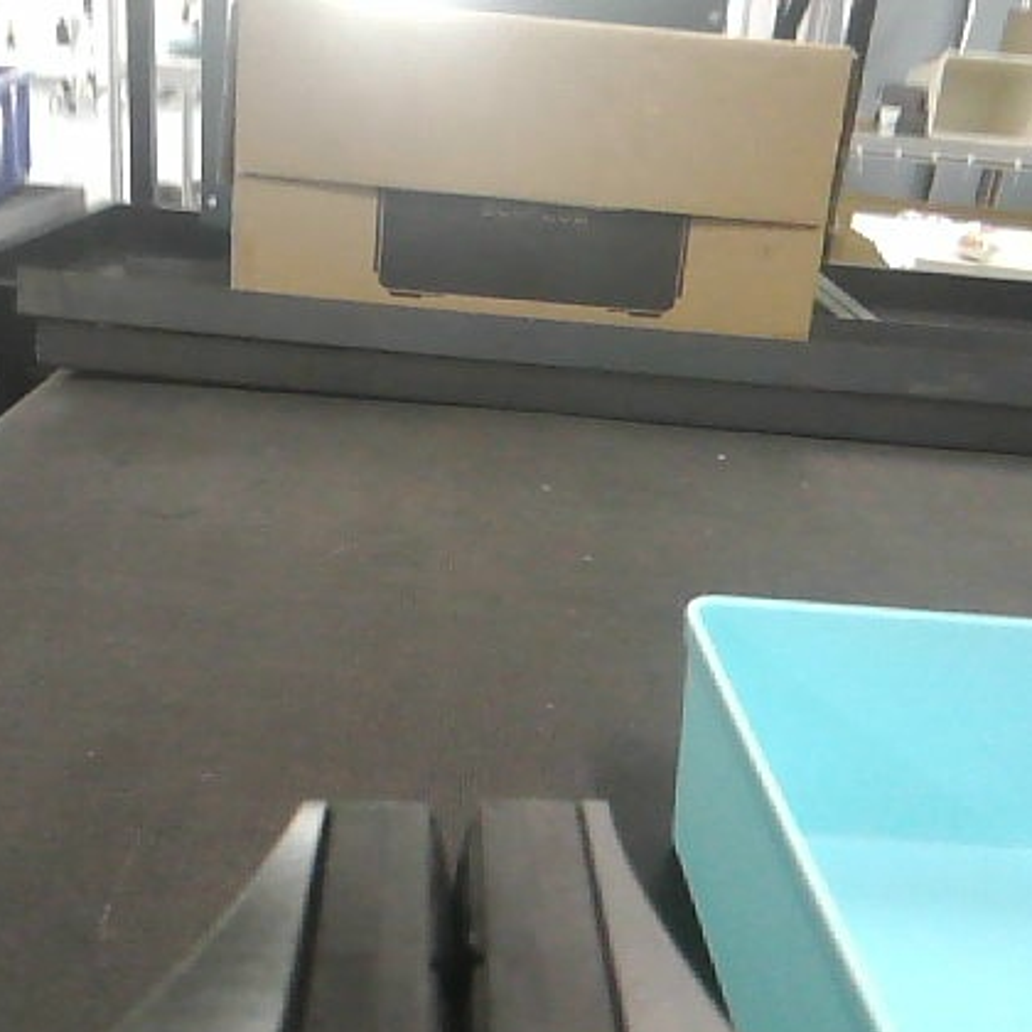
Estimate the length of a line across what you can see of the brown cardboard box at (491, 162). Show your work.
Actual size ≈ 46.1 cm
Endpoints: (233, 137), (828, 195)
Apparent size = √((828 - 233)² + (195 - 137)²) = 598 px
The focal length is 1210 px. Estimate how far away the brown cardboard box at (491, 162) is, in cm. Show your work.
Depth = focal length · actual size / apparent size = 1210 · 46.1 / 598 = 93.3 cm
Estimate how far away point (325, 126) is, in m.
0.912
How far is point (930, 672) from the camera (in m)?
0.473
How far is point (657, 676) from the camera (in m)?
0.611
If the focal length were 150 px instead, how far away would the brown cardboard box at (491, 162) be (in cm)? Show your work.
Depth = focal length · actual size / apparent size = 150 · 46.1 / 598 = 11.6 cm
